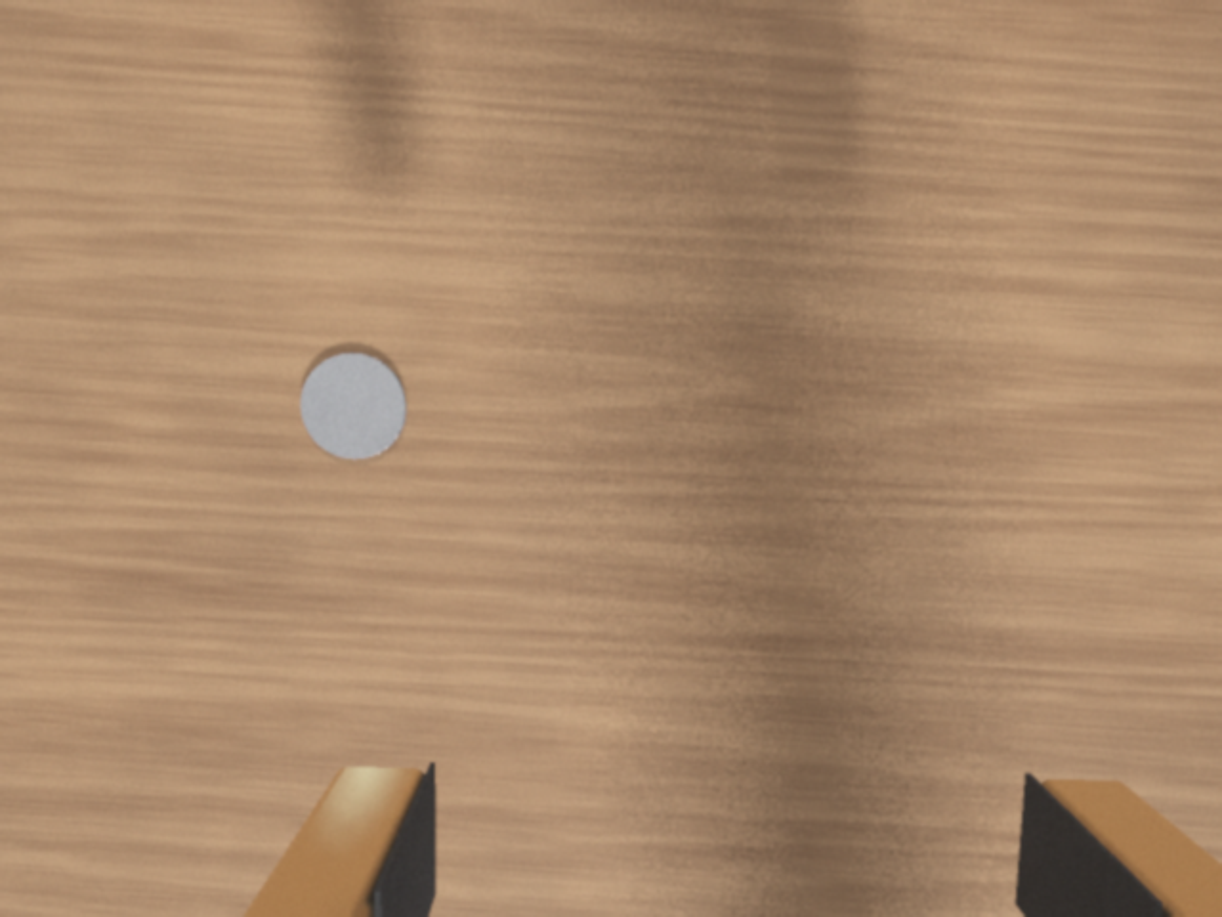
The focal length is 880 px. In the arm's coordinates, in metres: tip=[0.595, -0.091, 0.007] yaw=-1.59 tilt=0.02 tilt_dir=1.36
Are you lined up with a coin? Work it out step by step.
Coin: at (354, 405)
Spot straight below the gripper: (685, 636)
Error right in the image ≈ -0.071 m
Error up in the image ≈ 0.049 m
Image right, in the arm's axes = (cos(yaw), sin(yaw)) = (cos(-1.59), sin(-1.59)) = (-0.019, -1.000)
Image up, in the arm's axes = (-sin(yaw), cos(yaw)) = (1.000, -0.019)
Move = error right · image right + error up · image up = -0.071 · (-0.019, -1.000) + 0.049 · (1.000, -0.019) = (0.050, 0.070) m
New position = tip + move = (0.595, -0.091) + (0.050, 0.070) = (0.645, -0.021) m
Distance to move = √(0.050² + 0.070²) = 0.086 m
Lined up (within 0.02 m)? 0.086 ≥ 0.02, so no
